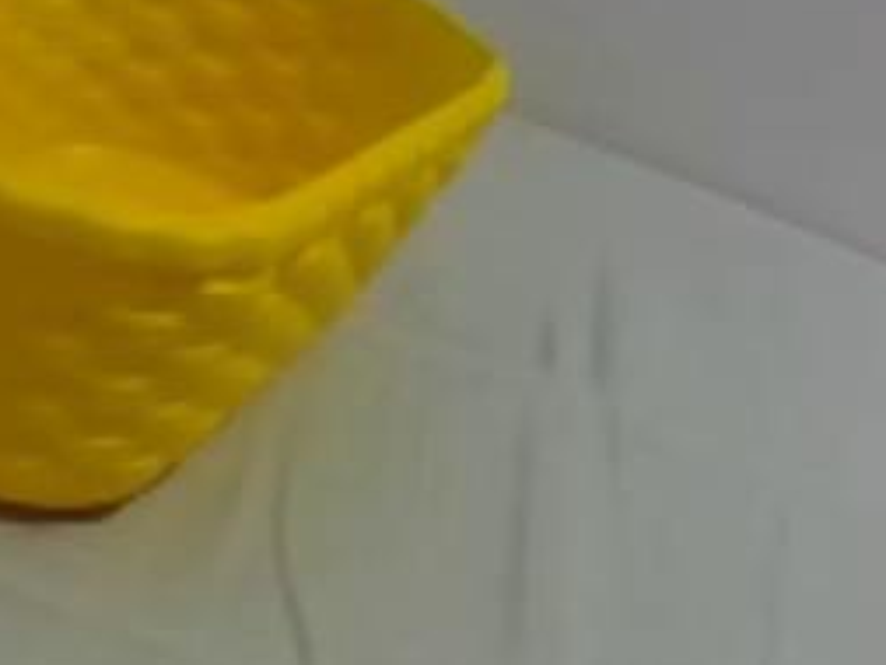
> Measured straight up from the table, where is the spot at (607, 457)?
Its height is 0.000 m.
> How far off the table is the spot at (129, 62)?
Its height is 0.055 m.
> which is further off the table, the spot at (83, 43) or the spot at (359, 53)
The spot at (359, 53) is higher.
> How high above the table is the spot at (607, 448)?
Its height is 0.000 m.
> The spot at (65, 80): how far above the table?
Its height is 0.046 m.
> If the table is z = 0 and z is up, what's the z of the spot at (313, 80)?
Its height is 0.073 m.
